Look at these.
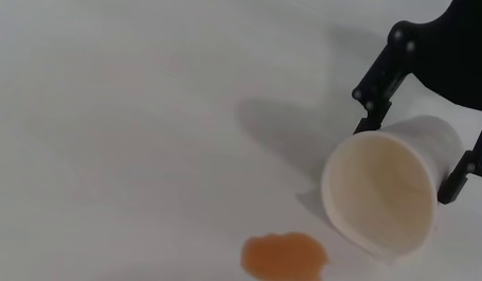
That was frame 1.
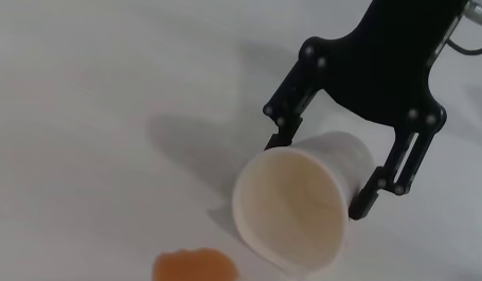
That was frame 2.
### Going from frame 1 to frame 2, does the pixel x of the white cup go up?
no

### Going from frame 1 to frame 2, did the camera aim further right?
yes

